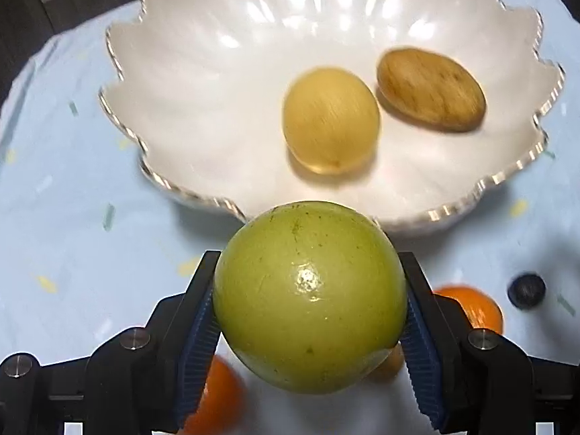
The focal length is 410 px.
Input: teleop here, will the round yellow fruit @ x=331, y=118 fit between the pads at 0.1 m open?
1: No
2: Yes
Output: 2
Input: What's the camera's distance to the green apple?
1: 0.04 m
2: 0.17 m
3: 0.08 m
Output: 3
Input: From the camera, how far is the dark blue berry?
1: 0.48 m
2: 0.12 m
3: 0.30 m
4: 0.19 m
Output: 4
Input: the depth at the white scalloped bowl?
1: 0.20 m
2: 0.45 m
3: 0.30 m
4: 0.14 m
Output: 3
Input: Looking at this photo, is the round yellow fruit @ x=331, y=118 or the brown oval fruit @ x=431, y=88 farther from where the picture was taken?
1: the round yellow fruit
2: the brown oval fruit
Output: 2
